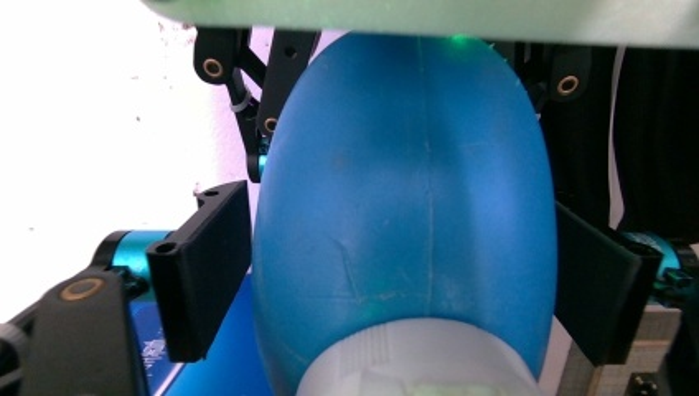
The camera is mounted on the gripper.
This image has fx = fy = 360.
Of the two, the surface at (210, 363) and the bottle seen at (396, 248), the one nearest the camera is the bottle seen at (396, 248).
In the comparison between the surface at (38, 165) and the surface at (536, 180), the closer to the camera is the surface at (536, 180).
Taking depth into account, the surface at (431, 146) and the surface at (210, 363) are 9 inches apart.
A straight line from the surface at (536, 180) to the surface at (15, 169) would be 15 inches long.
Measured from the camera, the closer of the surface at (15, 169) and the surface at (323, 96) is the surface at (323, 96).
Measured in 3D, the distance from the surface at (38, 165) to the bottle seen at (396, 248) is 14 inches.
